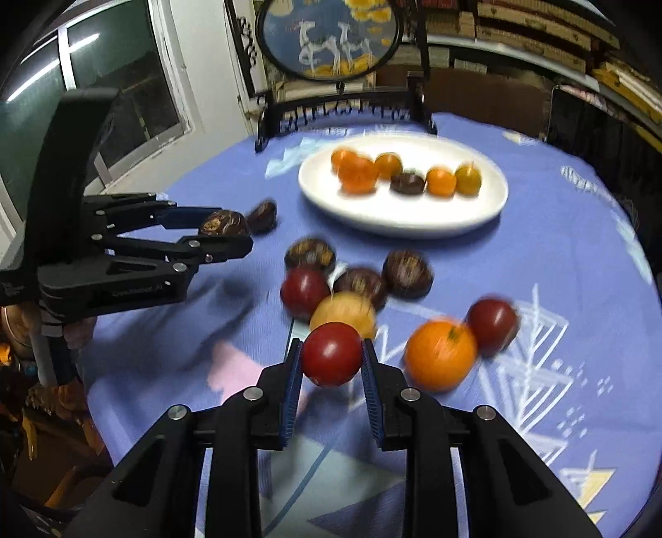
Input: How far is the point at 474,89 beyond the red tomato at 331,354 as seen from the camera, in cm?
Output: roughly 64.8 centimeters
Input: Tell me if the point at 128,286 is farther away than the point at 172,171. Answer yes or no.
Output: no
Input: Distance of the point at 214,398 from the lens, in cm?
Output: roughly 15.5 centimeters
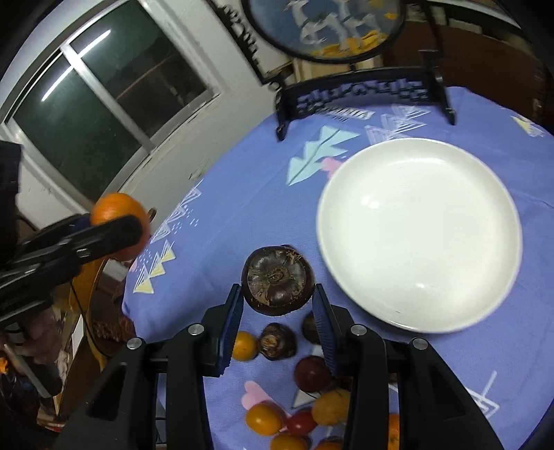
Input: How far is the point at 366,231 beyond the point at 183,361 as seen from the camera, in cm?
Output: roughly 17.8 centimeters
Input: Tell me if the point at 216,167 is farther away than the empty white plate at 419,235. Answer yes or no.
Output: yes
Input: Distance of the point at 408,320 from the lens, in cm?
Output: roughly 15.0 centimeters
